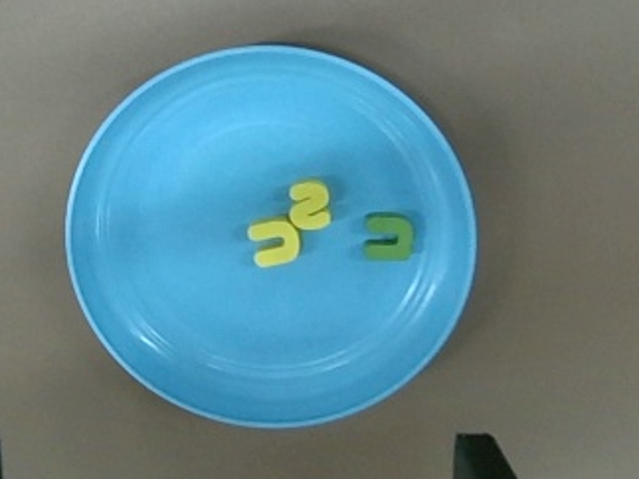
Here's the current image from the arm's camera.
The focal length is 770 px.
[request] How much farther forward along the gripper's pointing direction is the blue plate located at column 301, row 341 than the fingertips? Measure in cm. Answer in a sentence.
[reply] In the gripper's forward direction, the gap from the tips to the blue plate located at column 301, row 341 measures 23.4 cm.
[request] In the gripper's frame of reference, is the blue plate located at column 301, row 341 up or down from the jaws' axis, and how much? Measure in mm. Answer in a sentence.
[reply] For the arm to point straight at the blue plate located at column 301, row 341, its up/down shift in the end effector's frame is 53 mm down.
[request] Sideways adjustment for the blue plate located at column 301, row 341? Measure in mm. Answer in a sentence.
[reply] The side-to-side move that centers the gripper on the blue plate located at column 301, row 341 is 22 mm to the right.
